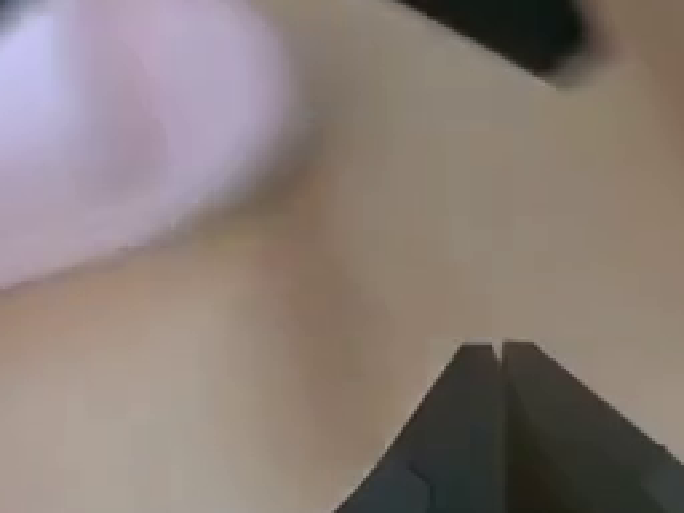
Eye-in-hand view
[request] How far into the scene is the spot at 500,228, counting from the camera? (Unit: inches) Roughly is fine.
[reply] About 10 in
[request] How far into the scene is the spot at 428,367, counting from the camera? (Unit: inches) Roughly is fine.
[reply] About 9 in
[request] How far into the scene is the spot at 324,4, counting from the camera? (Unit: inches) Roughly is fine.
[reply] About 12 in
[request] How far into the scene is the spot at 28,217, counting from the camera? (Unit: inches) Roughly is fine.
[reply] About 10 in
